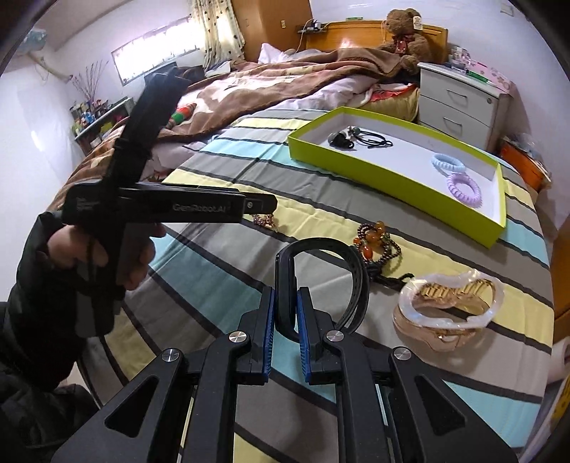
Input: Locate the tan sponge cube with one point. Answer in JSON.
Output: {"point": null}
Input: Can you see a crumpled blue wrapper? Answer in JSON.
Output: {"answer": false}
